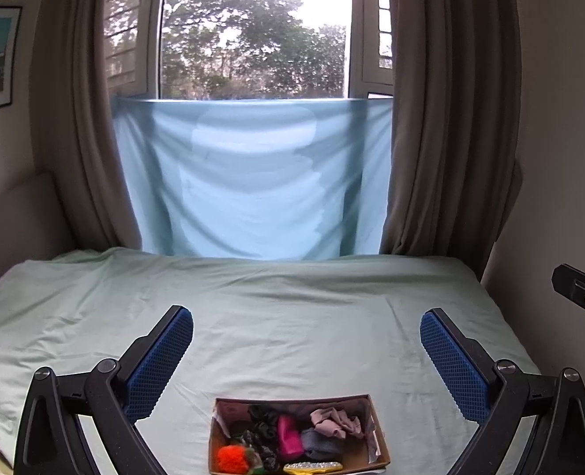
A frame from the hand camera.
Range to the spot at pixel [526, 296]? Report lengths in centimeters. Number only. 74.6
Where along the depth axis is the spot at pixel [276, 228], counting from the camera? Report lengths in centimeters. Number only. 123.7
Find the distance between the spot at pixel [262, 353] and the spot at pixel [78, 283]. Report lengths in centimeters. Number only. 75.6
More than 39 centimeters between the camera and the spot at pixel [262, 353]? Yes.
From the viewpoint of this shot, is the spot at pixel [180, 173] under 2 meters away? Yes.
